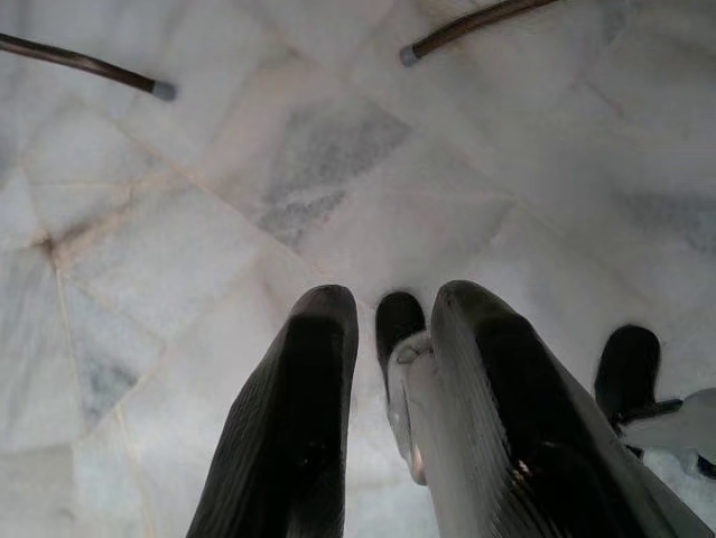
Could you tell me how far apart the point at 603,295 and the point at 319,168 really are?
My estimate is 0.432 m.

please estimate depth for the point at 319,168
Depth: 0.660 m.

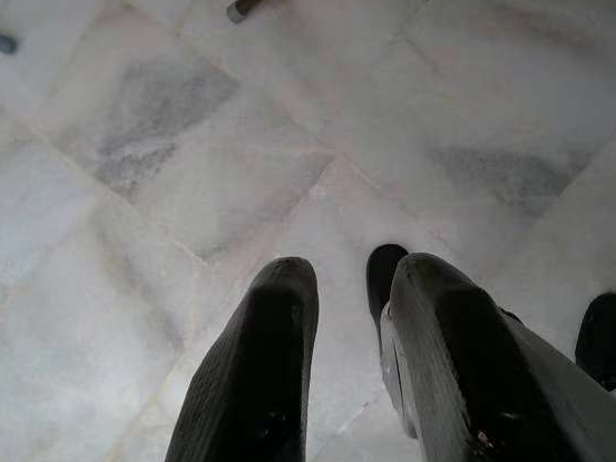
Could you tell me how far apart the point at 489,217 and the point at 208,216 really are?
My estimate is 0.401 m.

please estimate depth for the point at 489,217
Depth: 0.622 m.

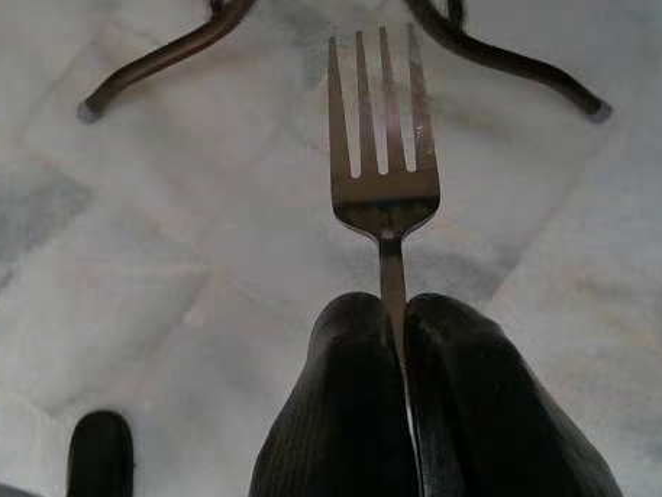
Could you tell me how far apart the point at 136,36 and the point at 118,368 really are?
My estimate is 0.420 m.

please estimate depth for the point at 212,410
Depth: 0.630 m.

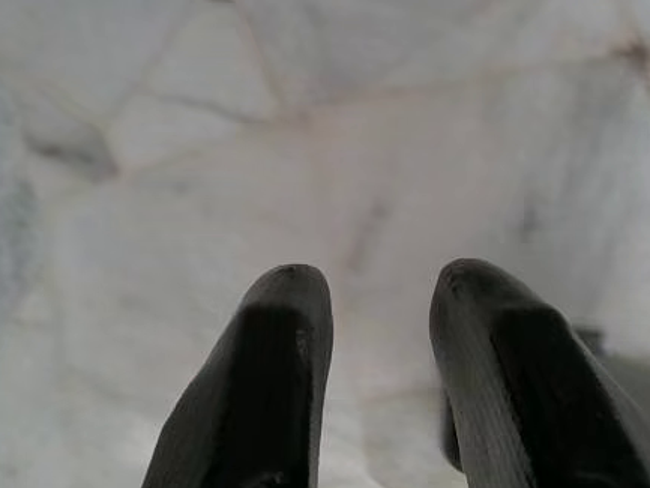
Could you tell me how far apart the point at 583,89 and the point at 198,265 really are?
My estimate is 0.448 m.

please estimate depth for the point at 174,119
Depth: 0.676 m.

